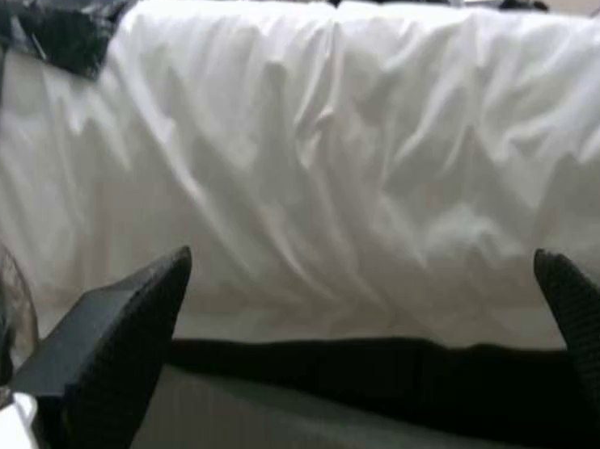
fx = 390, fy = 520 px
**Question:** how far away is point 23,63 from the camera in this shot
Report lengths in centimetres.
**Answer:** I'd say 48 centimetres.

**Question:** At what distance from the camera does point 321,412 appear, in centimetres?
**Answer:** 50 centimetres.

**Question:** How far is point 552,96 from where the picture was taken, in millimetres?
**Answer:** Its depth is about 354 millimetres.

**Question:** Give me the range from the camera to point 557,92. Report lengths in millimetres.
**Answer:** Around 353 millimetres.

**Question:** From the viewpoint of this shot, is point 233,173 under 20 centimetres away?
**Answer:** no

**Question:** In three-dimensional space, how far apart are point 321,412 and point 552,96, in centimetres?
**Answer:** They're about 37 centimetres apart.

